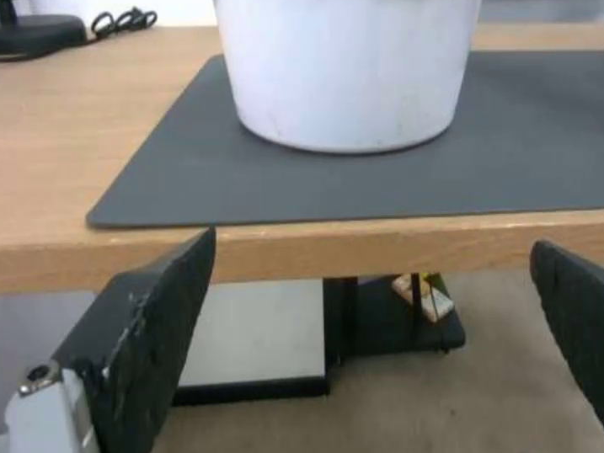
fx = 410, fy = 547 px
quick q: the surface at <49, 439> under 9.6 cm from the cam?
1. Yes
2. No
1.
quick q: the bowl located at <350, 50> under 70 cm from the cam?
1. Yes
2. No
1.
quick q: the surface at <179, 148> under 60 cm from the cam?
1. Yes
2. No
1.
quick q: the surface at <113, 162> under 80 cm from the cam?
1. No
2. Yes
2.
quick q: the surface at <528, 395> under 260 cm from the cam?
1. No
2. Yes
2.
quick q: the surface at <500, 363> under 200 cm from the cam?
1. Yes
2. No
1.
